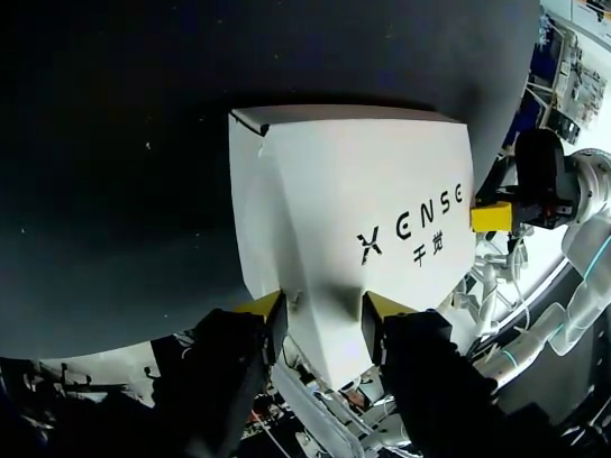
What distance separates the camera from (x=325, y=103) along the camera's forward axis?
0.427 ft

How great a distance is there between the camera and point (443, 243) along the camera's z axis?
0.16 meters

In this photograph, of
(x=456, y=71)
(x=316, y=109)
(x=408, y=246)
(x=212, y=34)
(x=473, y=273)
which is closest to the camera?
(x=212, y=34)

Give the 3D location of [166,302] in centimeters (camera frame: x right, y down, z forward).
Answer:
(-11.3, 6.2, 16.3)

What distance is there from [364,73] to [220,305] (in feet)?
0.73

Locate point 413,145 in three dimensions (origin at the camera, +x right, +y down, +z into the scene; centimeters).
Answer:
(6.3, -4.8, 12.2)

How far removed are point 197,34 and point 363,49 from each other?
0.10 metres

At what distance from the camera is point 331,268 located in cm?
10.4

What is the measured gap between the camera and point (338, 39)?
0.10m

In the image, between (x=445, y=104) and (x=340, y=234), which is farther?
(x=445, y=104)

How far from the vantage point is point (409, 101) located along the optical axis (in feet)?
0.54

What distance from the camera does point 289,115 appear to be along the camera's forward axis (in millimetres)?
93

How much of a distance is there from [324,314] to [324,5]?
0.16m

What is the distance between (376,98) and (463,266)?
0.18 metres

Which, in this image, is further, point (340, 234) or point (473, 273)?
point (473, 273)

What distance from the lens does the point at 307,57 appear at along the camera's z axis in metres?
0.10

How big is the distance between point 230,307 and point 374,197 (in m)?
0.18

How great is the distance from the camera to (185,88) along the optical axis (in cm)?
8.4

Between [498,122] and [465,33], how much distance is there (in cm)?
31.1

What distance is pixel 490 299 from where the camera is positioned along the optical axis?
1.07 meters

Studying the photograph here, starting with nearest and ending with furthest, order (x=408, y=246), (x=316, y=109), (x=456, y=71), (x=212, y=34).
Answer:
(x=212, y=34)
(x=316, y=109)
(x=408, y=246)
(x=456, y=71)

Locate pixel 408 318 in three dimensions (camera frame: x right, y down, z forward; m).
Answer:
(0.037, 0.034, 0.078)
